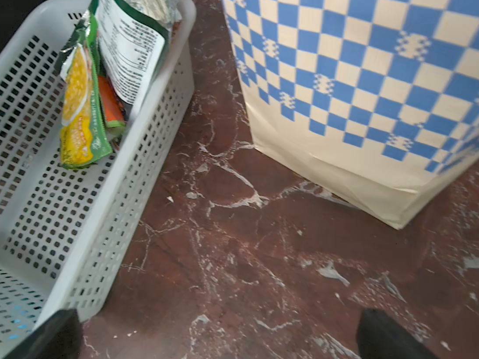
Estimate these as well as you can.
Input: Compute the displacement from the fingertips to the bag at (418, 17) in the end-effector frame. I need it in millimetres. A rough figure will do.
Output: 75 millimeters to the right, 82 millimeters up, 60 millimeters forward
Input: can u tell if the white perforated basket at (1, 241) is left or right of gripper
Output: left
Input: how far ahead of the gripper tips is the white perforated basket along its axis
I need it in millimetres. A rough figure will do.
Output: 230 millimeters
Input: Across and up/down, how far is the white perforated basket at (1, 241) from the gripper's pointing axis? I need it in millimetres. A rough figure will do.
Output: 282 millimeters to the left, 175 millimeters down
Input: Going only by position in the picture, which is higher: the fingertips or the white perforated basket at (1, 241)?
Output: the white perforated basket at (1, 241)
